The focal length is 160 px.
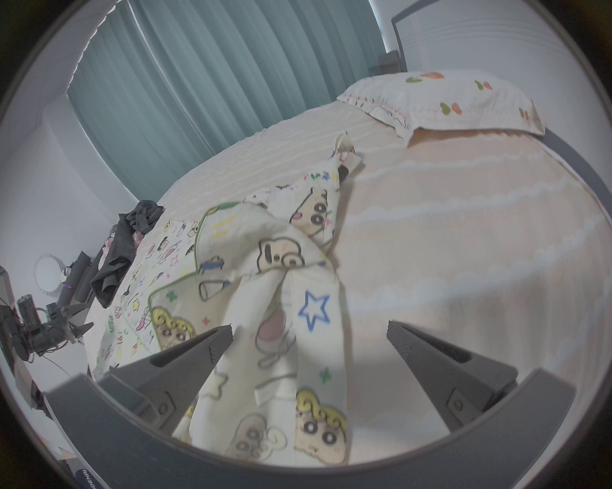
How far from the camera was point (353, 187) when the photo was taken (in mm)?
182

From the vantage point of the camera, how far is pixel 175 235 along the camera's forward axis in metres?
0.315

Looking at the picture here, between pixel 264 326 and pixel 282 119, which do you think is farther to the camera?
pixel 282 119

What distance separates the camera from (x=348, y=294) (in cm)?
11.0

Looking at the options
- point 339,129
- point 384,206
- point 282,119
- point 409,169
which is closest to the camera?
point 384,206

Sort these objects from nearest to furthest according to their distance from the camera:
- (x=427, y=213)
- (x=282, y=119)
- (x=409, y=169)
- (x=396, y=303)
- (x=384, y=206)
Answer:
1. (x=396, y=303)
2. (x=427, y=213)
3. (x=384, y=206)
4. (x=409, y=169)
5. (x=282, y=119)

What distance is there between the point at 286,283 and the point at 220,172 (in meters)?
0.578

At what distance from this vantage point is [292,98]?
993 millimetres

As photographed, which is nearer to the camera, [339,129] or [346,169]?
[346,169]

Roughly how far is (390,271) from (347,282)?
32 millimetres

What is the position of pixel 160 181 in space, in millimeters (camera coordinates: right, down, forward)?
(-1807, -781, 1554)

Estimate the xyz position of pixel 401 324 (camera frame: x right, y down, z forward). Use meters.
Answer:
(0.053, 0.045, 0.078)

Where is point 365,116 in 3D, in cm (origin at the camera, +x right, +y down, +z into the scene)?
(16.0, -34.4, 35.7)

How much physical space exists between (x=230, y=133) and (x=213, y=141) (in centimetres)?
19.9

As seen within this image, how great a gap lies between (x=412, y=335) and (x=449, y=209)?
0.396 ft

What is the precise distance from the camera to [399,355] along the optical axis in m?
0.074

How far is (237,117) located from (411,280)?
62.79 inches

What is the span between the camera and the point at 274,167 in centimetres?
32.3

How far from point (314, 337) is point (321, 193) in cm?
12.2

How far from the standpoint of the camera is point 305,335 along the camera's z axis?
0.317 ft

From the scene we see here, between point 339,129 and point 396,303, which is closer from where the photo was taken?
point 396,303

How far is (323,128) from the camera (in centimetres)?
40.2

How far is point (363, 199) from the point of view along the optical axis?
0.164 m
